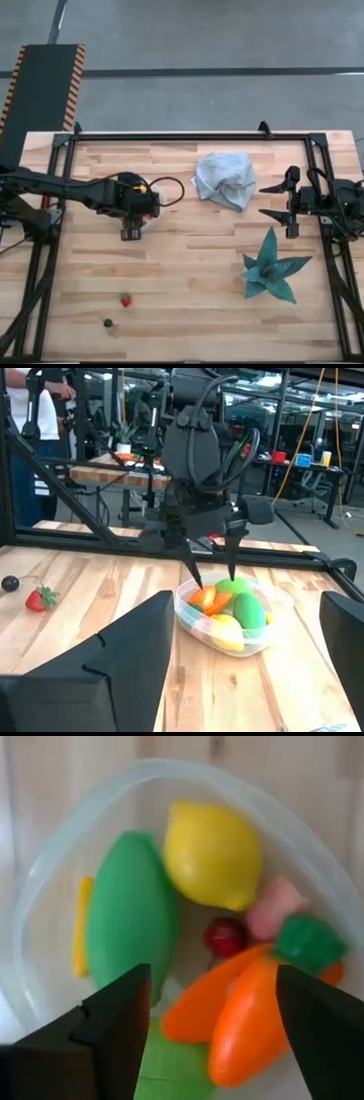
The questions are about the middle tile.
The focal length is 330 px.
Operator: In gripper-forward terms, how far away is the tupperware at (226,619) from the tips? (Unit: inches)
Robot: 11.5 inches.
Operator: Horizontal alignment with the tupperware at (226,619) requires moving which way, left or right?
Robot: Left.
